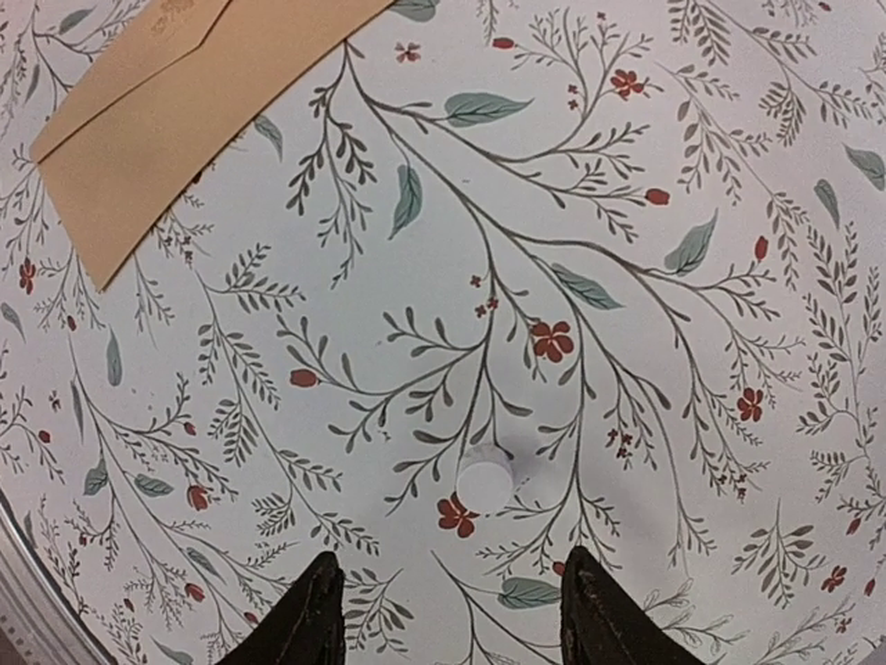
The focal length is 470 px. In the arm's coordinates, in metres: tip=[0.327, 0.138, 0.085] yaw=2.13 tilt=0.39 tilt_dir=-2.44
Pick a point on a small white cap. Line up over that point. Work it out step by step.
Small white cap: pixel (485, 482)
Spot straight below the gripper: (460, 476)
Offset right in the image ~ 0.008 m
Offset up in the image ~ -0.002 m
Image right, in the arm's axes = (cos(yaw), sin(yaw)) = (cos(2.13), sin(2.13)) = (-0.531, 0.848)
Image up, in the arm's axes = (-sin(yaw), cos(yaw)) = (-0.848, -0.531)
Move = offset right * image right + offset up * image up = 0.008 * (-0.531, 0.848) + (-0.002) * (-0.848, -0.531) = (-0.003, 0.008) m
Goal = tip + move = (0.327, 0.138) + (-0.003, 0.008) = (0.324, 0.146) m
Distance to move = sqrt((-0.003)**2 + 0.008**2) = 0.009 m
Lined up before moving (within 0.02 m)? 0.009 < 0.02, so yes
